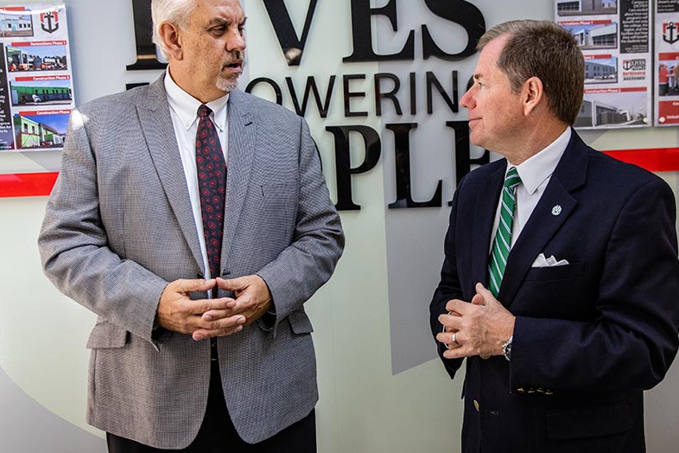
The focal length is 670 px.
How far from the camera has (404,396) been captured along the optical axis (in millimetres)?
2661

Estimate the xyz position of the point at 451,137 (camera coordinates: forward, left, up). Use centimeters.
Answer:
(252, -42, 34)

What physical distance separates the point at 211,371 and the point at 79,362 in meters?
1.06

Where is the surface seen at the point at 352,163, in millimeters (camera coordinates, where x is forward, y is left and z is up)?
(2512, -47, 235)

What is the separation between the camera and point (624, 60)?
2.49 metres

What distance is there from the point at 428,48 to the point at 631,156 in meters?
0.88

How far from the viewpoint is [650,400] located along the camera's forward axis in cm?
270

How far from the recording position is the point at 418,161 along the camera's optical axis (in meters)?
2.53

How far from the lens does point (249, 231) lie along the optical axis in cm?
177

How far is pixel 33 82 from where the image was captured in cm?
241

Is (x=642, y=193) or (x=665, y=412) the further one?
(x=665, y=412)

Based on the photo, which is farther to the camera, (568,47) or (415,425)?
(415,425)

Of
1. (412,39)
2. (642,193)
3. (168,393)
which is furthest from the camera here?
(412,39)

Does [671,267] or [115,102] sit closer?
[671,267]

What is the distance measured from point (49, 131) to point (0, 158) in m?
0.22

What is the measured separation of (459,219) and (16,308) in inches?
68.5

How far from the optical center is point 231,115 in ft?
6.16

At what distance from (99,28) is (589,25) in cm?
179

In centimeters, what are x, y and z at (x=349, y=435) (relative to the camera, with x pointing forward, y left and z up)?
(267, -4, -83)

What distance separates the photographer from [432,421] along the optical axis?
2.68 metres

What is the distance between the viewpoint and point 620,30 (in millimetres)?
2470

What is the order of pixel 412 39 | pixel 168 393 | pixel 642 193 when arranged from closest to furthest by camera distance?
pixel 642 193 → pixel 168 393 → pixel 412 39

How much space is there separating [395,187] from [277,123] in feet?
2.43
